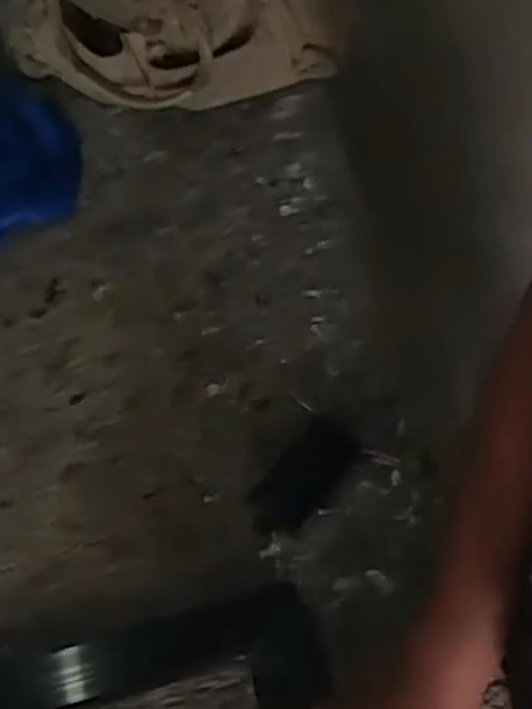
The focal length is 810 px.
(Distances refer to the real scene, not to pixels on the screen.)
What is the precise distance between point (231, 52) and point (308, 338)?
0.234 m

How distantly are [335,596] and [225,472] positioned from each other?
12.6 cm

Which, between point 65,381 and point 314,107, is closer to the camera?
point 65,381

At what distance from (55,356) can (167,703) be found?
285 mm

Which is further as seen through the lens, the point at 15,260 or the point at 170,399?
the point at 15,260

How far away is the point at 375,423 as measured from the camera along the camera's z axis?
2.002 feet

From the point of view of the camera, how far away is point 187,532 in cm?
60.4

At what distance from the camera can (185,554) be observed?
59.5cm

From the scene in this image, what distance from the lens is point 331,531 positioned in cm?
58.5

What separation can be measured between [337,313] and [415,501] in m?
0.168

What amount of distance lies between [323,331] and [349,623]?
229mm

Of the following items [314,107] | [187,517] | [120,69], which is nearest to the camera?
[187,517]

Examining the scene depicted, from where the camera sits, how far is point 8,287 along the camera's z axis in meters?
0.716

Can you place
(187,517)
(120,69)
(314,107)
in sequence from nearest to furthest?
(187,517), (120,69), (314,107)

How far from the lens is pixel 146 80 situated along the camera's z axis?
685 millimetres

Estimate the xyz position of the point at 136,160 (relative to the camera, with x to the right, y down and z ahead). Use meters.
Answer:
(-0.113, -0.171, 0.742)

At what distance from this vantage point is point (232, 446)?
628 mm

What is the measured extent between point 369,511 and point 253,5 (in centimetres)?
41.2

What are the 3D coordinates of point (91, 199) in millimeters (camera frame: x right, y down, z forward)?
(-149, -134, 730)

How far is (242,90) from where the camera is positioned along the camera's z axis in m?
0.731

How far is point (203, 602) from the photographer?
57.2 centimetres

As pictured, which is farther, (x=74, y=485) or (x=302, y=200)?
(x=302, y=200)

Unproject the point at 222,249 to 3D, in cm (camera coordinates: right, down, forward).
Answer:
(-3.5, -8.9, 69.8)
